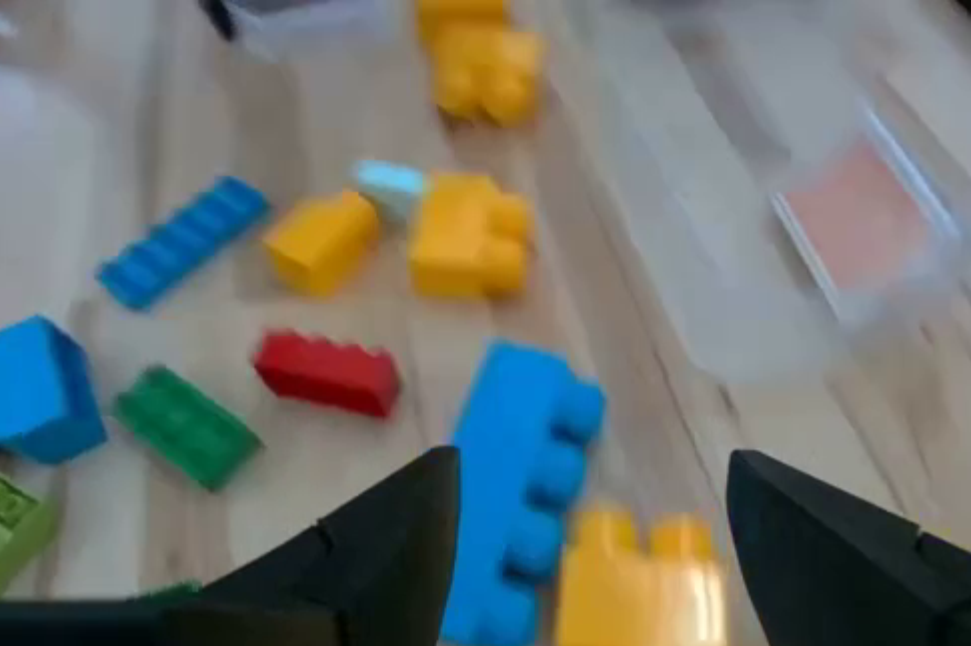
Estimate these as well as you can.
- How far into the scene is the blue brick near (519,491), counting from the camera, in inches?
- 10.6 in.
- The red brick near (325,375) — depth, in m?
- 0.296 m.
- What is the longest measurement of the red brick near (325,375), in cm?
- 6.9 cm.
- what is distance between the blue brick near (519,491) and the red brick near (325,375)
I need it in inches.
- 4.1 in.
